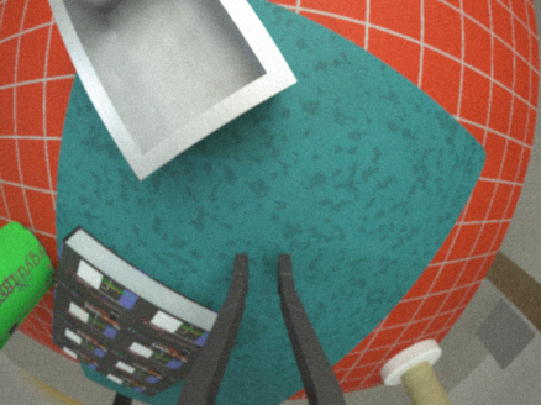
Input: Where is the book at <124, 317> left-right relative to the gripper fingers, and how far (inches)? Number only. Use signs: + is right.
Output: -4.1
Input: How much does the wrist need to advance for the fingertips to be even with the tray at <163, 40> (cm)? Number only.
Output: 2.5
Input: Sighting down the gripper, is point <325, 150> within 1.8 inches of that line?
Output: no
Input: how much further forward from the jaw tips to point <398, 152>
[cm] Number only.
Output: 2.5
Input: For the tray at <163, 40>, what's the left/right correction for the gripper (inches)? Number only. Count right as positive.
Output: -2.1
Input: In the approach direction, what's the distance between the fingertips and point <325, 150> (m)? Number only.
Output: 0.022
